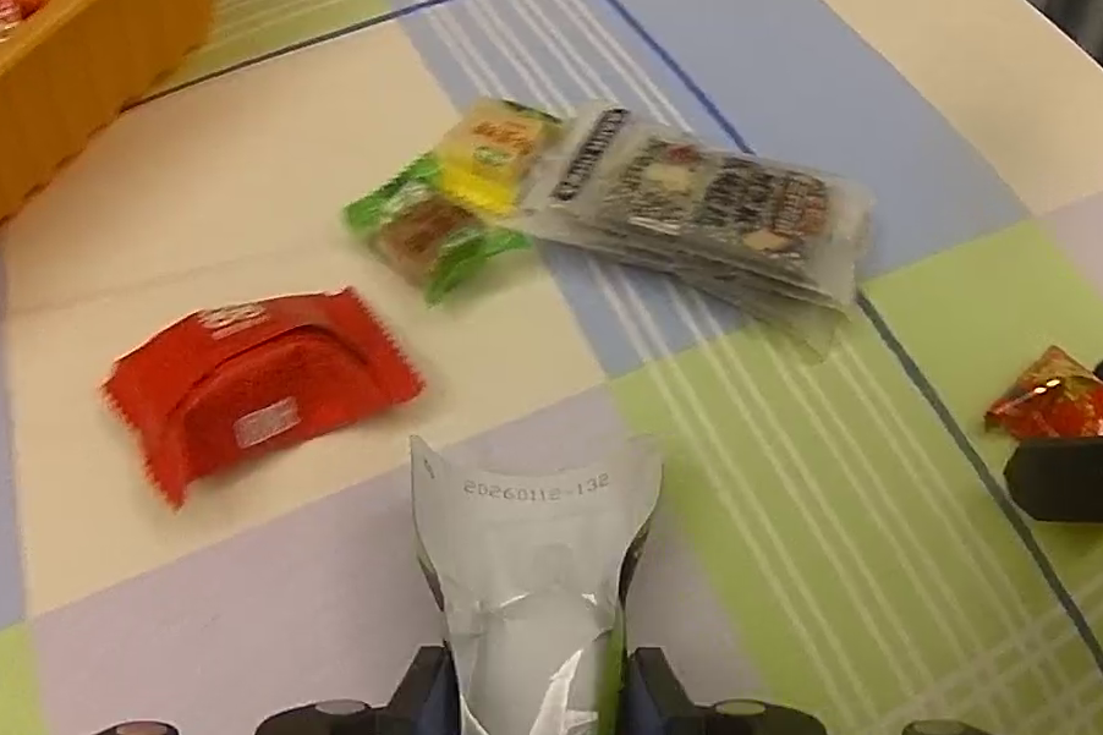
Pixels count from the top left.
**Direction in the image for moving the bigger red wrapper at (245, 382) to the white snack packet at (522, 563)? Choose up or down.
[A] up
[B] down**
[B]

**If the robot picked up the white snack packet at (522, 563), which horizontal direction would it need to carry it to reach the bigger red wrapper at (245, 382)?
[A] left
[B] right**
[A]

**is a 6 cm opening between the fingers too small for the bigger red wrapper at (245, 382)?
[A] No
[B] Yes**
[A]

